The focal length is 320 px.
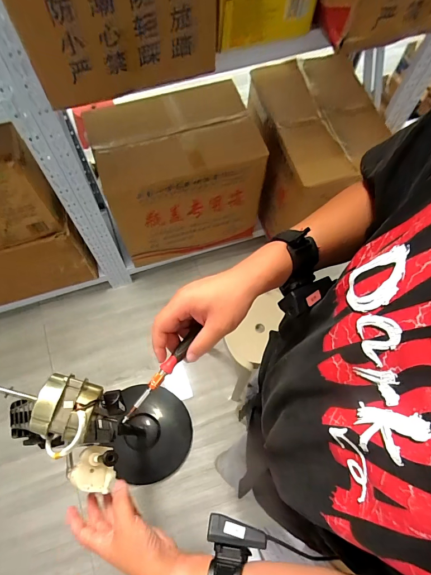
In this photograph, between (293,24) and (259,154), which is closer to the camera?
(293,24)

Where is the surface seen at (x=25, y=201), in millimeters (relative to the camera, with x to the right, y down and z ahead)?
(-594, -242, 1056)

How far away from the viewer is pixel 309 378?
1.056ft

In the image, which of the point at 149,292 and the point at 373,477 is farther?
the point at 149,292

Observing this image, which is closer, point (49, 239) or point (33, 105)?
point (33, 105)

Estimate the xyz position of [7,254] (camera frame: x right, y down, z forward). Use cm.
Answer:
(-75.7, -9.5, 118.9)

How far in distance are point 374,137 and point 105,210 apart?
1208 mm

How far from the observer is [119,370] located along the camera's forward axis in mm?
1418

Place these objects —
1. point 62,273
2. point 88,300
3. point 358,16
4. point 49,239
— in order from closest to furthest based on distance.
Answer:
point 358,16
point 49,239
point 62,273
point 88,300

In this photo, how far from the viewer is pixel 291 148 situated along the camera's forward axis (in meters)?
1.175

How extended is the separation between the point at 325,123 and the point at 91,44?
91.0 centimetres

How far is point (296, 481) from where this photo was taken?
0.351 meters

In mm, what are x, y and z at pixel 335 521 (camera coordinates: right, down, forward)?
(106, 209, 246)

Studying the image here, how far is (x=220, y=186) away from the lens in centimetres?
127.3

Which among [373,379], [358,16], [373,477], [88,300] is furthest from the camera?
[88,300]

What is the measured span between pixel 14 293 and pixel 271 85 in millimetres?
1315

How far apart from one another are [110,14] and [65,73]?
14.8 cm

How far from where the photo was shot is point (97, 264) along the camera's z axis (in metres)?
1.414

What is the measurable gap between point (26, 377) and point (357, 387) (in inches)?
63.91

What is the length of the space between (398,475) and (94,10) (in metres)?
0.843

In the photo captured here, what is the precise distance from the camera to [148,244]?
4.582ft

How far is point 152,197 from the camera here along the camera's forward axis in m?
1.203

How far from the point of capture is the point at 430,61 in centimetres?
123.1
